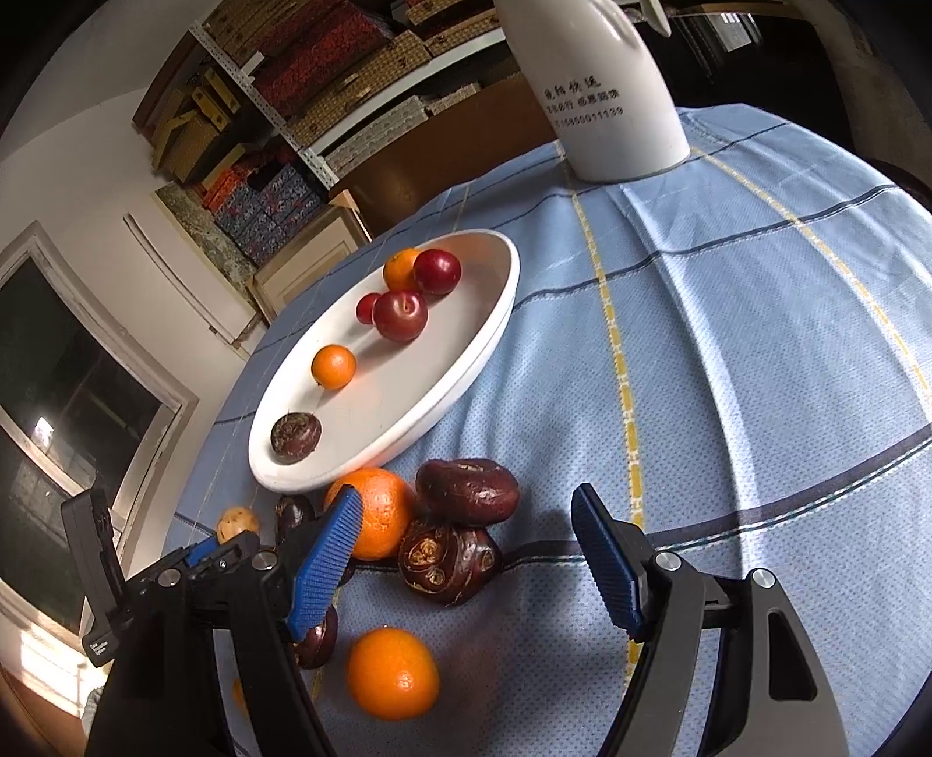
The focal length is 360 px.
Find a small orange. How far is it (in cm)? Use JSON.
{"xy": [393, 679], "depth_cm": 9.5}
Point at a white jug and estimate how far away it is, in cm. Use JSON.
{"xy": [587, 98], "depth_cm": 22.6}
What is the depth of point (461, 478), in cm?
13.2
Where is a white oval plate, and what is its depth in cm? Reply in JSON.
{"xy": [402, 387], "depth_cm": 23.6}
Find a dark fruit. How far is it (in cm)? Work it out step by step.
Position in the image: (470, 492)
Endpoints: (417, 492), (519, 492)
Size in pixels = 519 - 417 = 102 px
True size ≈ 4.0 cm
Distance from the camera = focal length · true size / size in pixels = 360 · 4.0 / 102 = 14.1 cm
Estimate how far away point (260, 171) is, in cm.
115.4
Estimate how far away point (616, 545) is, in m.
0.08
